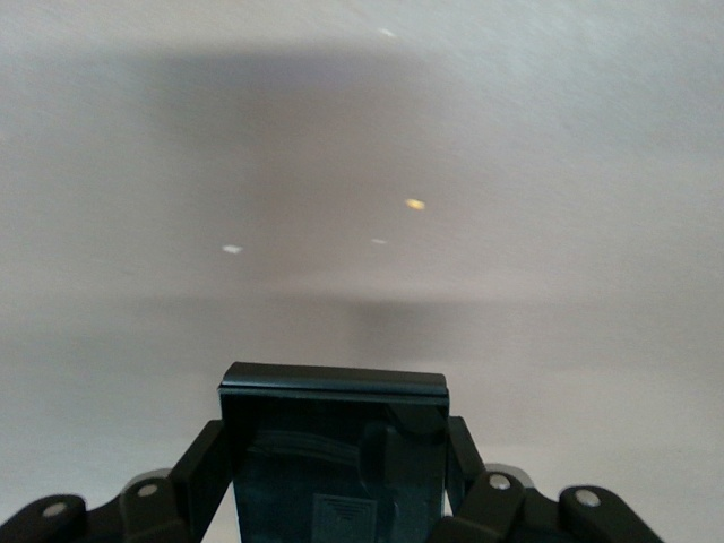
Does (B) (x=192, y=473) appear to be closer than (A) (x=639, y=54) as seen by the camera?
Yes

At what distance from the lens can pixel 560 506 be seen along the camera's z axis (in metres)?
0.104

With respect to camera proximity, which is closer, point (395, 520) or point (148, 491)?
point (148, 491)

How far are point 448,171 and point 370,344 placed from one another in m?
0.087

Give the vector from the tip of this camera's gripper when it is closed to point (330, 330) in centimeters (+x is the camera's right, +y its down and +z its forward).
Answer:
(-0.5, -3.3, 4.2)

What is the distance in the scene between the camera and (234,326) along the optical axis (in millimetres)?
206

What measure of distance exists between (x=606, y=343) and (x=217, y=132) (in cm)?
19.4

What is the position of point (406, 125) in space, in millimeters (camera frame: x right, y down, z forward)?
(16, -56, 166)

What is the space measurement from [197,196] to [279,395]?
96 millimetres

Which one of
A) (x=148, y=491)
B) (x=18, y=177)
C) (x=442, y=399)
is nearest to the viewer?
(x=148, y=491)

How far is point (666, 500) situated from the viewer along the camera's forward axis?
245 millimetres

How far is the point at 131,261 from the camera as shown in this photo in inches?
7.65

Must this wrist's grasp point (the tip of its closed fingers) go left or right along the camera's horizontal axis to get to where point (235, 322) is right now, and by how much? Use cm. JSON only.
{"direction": "left", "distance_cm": 5.0}

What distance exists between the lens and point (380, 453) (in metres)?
0.133

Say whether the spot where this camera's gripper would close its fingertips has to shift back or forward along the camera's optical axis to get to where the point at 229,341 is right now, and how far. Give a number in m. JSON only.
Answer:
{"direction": "forward", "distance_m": 0.046}

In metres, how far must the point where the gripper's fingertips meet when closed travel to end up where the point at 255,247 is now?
0.084

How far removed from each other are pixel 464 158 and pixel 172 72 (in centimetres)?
11.5

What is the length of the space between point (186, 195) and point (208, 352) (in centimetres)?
7.8

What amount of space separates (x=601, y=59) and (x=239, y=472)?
0.188 meters

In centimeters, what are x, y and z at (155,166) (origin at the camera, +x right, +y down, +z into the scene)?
(-8.5, -4.3, 17.6)

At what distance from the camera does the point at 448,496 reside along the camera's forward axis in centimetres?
13.9

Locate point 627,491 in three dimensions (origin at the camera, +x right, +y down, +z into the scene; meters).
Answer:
(0.147, 0.122, 0.243)

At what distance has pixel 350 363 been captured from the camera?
0.213 m

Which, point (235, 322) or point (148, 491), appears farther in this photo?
point (235, 322)

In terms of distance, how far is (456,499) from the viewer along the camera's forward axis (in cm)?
12.8

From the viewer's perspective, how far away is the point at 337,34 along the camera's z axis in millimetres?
154

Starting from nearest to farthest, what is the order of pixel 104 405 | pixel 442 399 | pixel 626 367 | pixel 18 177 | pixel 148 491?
pixel 148 491
pixel 442 399
pixel 18 177
pixel 626 367
pixel 104 405
